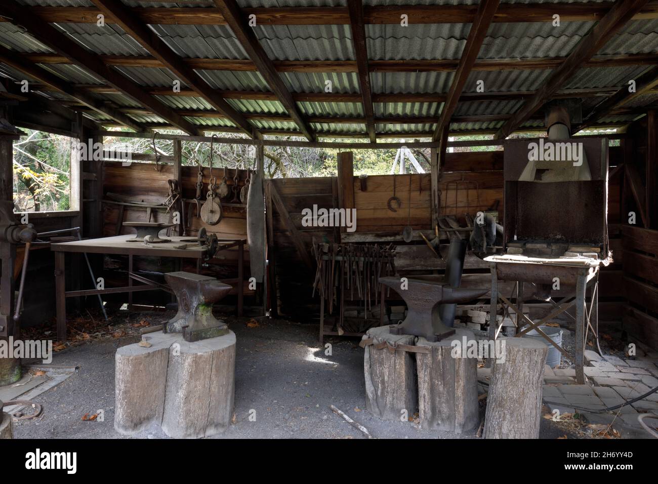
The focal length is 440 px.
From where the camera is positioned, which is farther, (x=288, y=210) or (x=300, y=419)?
(x=288, y=210)

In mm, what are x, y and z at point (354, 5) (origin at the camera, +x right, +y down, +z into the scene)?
(200, -1889, 3527)

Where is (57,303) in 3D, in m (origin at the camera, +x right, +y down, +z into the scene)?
(-3.55, 0.80, 5.77)

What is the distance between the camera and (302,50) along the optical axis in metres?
4.54

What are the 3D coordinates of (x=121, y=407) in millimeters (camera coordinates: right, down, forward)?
(-1608, 1282, 3422)

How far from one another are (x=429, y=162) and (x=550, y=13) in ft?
11.2

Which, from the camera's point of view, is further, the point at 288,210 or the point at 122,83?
the point at 288,210

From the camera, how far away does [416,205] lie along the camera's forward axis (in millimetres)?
7000

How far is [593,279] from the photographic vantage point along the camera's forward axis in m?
5.45

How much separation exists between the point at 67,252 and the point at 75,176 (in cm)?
120

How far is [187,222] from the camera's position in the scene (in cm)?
742

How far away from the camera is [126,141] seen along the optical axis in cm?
1333

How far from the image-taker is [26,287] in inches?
238

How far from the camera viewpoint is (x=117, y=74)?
5.33 m

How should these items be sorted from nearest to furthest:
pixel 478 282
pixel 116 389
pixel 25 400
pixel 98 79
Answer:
pixel 116 389 → pixel 25 400 → pixel 98 79 → pixel 478 282

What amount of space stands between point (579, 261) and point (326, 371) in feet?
9.48

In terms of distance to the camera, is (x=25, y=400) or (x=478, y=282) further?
(x=478, y=282)

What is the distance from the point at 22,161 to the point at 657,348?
13751 mm

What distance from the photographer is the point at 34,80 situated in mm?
5699

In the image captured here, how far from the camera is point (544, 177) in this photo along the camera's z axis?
5.16m

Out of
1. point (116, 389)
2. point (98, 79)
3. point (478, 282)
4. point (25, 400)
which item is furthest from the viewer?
point (478, 282)

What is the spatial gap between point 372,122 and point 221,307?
3904 millimetres

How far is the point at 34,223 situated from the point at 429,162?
5.84 metres
